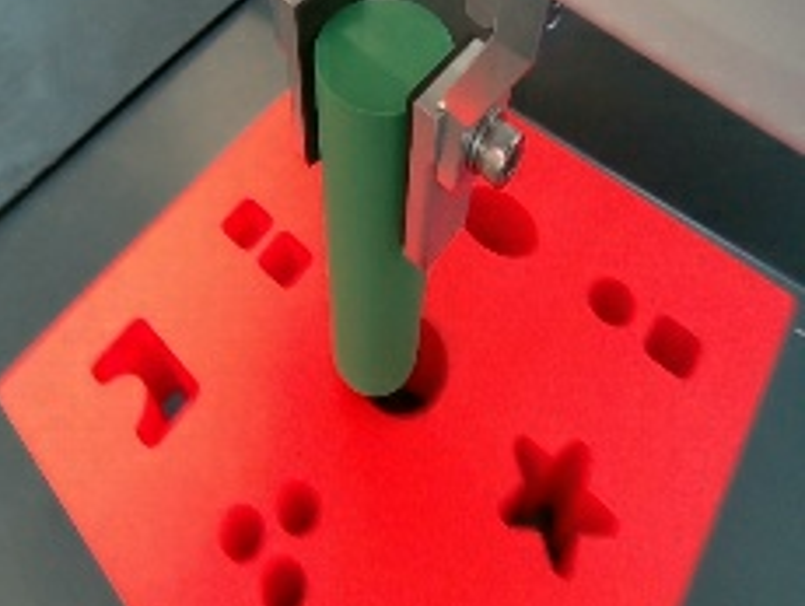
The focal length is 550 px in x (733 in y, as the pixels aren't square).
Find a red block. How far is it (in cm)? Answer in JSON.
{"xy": [519, 534], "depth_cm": 17.9}
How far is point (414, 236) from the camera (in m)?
0.129
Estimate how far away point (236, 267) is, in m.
0.234
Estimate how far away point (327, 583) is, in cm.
17.6
